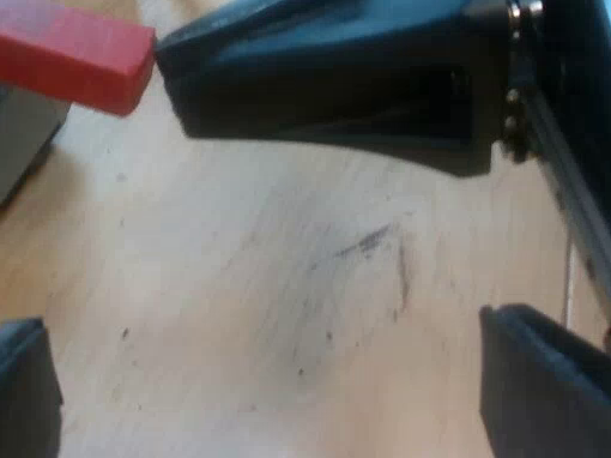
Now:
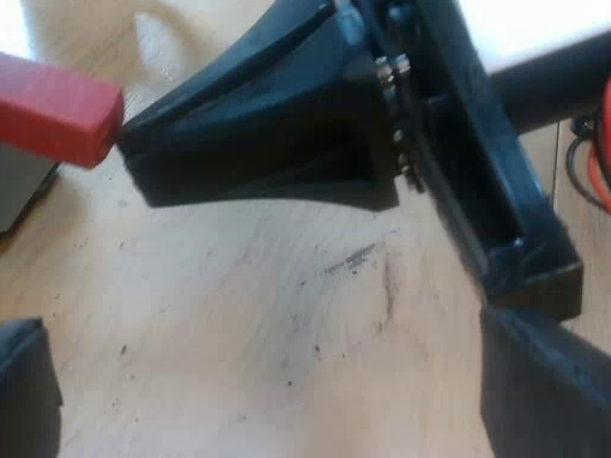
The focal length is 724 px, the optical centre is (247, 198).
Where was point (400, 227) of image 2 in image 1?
[416, 209]
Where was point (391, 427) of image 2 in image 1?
[407, 420]
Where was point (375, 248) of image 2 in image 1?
[389, 231]
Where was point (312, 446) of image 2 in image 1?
[325, 439]
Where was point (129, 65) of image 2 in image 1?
hidden
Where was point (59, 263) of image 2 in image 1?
[55, 240]
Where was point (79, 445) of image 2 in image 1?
[78, 436]
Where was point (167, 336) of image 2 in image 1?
[170, 320]
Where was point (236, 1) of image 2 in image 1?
out of view
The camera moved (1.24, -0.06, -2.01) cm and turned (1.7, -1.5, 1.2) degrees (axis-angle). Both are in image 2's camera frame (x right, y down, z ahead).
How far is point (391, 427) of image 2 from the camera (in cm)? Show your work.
Match in image 1: (407, 420)
Lens distortion: small
Corrected for the turn = (407, 420) rotated by (-1.7, 1.5, -1.2) degrees = (434, 442)
Disparity in x = 434 − 391 = 43 px
Pixels from centre = 434 − 247 = 187 px
Depth = (focal length × move right − pixels from centre × move ahead) ÷ disparity = (724 × 1.24 − 187 × (-2.01)) ÷ 43 = (897.76 − (-375.87)) ÷ 43 = 1273.63 ÷ 43 = 29.6 cm
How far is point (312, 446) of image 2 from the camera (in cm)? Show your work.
Match in image 1: (325, 439)
Lens distortion: small
Corrected for the turn = (325, 439) rotated by (-1.7, 1.5, -1.2) degrees = (350, 462)
Disparity in x = 350 − 312 = 38 px
Pixels from centre = 350 − 247 = 103 px
Depth = (focal length × move right − pixels from centre × move ahead) ÷ disparity = (724 × 1.24 − 103 × (-2.01)) ÷ 38 = (897.76 − (-207.03)) ÷ 38 = 1104.79 ÷ 38 = 29.1 cm
